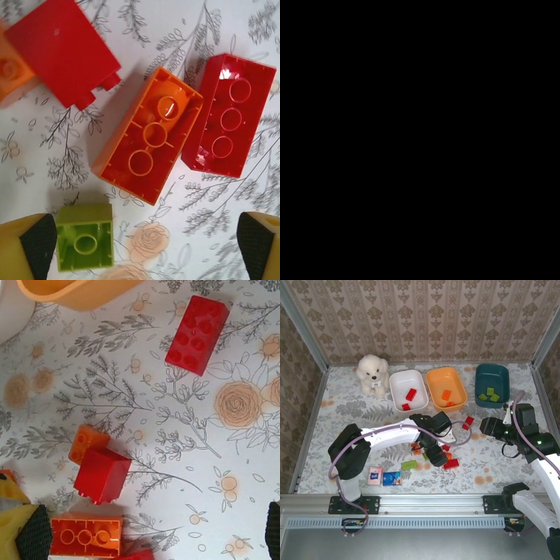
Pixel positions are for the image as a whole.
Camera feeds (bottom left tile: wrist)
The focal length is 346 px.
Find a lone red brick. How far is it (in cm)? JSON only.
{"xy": [196, 334], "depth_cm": 29.5}
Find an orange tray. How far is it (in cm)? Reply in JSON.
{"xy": [82, 295], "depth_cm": 32.2}
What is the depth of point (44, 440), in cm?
37.4
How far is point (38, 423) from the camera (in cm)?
38.2
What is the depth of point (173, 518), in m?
0.297
